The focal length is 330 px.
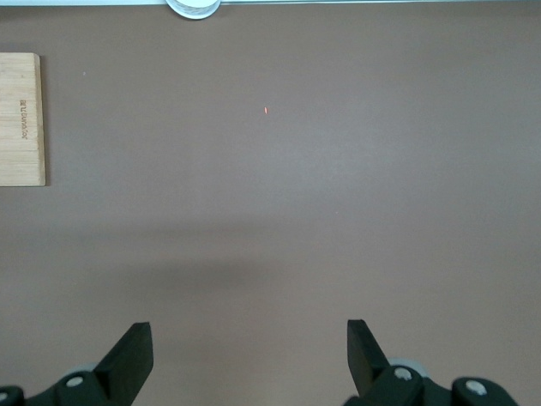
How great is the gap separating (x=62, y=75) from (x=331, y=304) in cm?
66.5

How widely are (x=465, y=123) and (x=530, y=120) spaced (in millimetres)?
124

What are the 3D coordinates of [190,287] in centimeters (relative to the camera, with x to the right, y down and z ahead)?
(-15.2, 16.2, 63.0)

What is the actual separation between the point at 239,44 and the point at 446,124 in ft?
1.360

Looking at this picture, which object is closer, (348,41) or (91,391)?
(91,391)

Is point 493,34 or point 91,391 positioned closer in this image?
point 91,391

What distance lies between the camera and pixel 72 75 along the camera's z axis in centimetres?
61.8

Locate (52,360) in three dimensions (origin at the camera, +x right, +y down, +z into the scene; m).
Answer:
(-0.421, 0.305, 0.635)

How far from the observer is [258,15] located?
0.614 metres

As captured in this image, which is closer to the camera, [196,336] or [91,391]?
[91,391]

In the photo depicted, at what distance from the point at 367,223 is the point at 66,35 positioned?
662mm

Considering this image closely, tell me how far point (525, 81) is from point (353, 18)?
1.125 feet

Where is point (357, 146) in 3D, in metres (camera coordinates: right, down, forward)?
(0.162, -0.106, 0.621)

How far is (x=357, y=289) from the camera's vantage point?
0.630m

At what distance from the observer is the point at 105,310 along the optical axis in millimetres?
632

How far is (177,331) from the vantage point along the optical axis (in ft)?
2.077

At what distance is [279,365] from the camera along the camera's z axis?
0.635 meters

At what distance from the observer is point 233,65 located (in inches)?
24.28

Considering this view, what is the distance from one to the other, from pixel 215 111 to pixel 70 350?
21.16 inches

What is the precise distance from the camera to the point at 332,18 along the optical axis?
614 millimetres

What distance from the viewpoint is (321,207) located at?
625 millimetres
